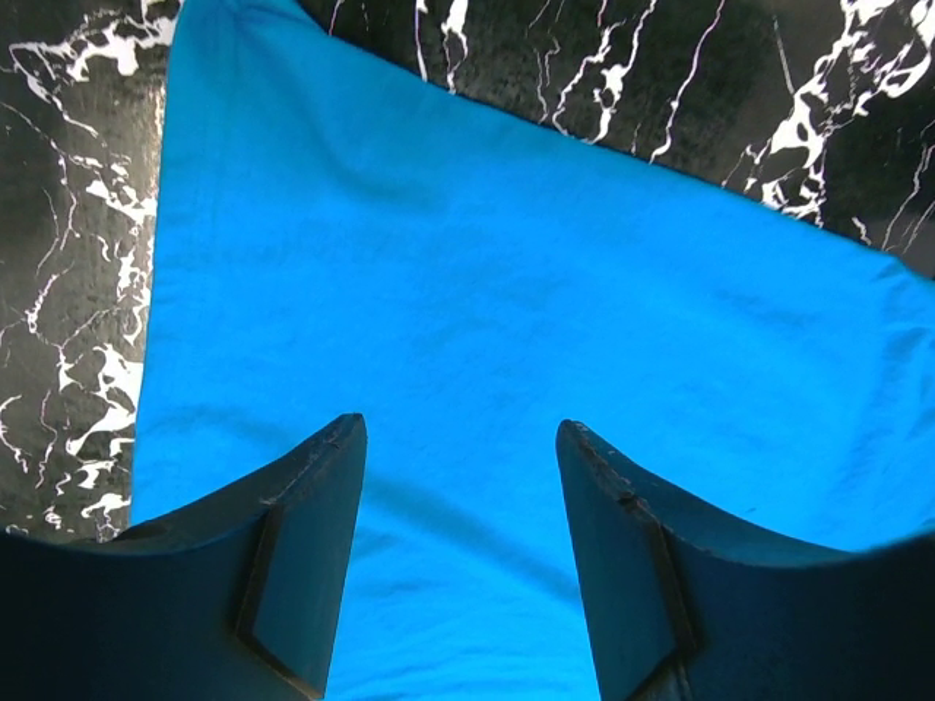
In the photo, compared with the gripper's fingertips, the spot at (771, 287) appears higher.
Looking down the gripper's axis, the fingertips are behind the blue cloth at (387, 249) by 3.9 in.
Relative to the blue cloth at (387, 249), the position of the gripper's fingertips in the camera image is lower.
